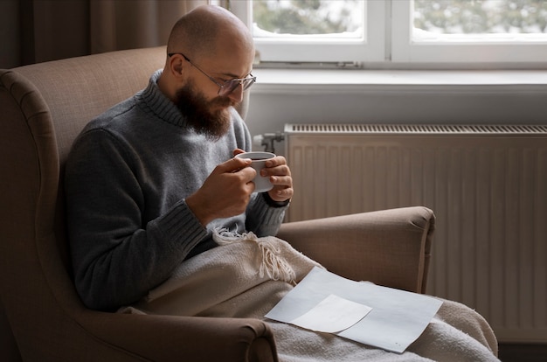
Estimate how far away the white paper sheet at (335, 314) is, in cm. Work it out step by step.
Edges: (289, 323), (371, 308)
Real size ≈ 17.3 cm
Apparent size = √((371 − 289)² + (323 − 308)²) = 83 px
Focal length ≈ 800 px
Distance = focal length × real size / apparent size = 800 × 17.3 / 83 = 166.7 cm
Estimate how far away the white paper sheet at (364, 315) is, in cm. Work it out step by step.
Edges: (264, 316), (442, 302)
Real size ≈ 38.0 cm
Apparent size = √((442 − 264)² + (316 − 302)²) = 179 px
Distance = focal length × real size / apparent size = 800 × 38.0 / 179 = 169.8 cm
